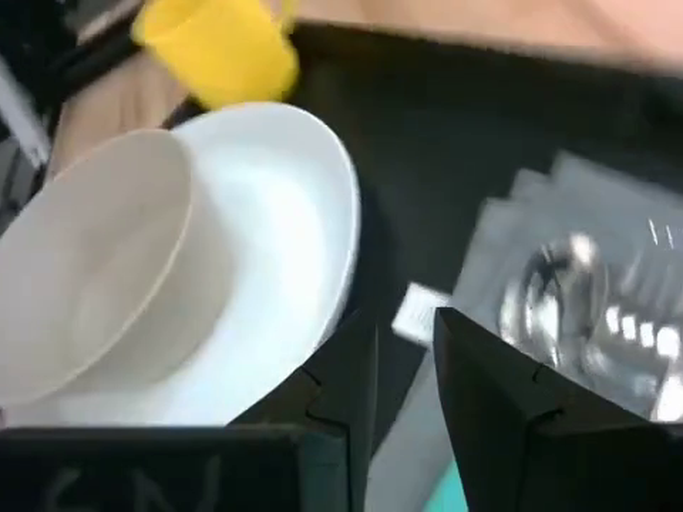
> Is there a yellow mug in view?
Yes, near the top left.
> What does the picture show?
A blurry close-up past dark gripper fingers shows a pale bowl on a white plate, a yellow mug, and shiny metal cutlery on grey material over a dark surface.
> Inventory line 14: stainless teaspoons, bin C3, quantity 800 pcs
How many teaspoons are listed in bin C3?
800 pcs
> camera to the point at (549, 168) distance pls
around 233mm
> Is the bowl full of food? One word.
No
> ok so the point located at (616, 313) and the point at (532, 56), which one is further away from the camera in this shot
the point at (532, 56)
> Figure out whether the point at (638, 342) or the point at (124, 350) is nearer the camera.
the point at (638, 342)
